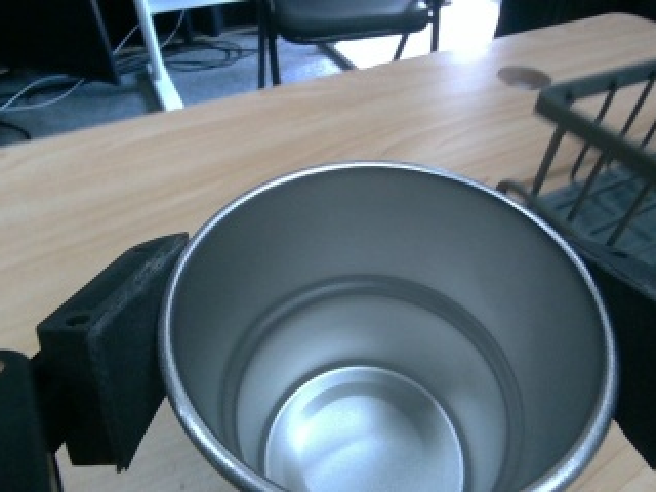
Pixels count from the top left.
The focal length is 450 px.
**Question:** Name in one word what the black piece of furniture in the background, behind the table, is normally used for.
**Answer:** Sitting

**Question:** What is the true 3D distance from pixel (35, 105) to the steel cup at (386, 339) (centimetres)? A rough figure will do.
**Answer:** My estimate is 185 centimeters.

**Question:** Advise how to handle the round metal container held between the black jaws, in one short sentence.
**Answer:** Grip it gently by its outer sides and keep it upright while moving it.

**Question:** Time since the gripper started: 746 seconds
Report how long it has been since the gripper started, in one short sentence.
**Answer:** It has been 746 seconds since the gripper started.

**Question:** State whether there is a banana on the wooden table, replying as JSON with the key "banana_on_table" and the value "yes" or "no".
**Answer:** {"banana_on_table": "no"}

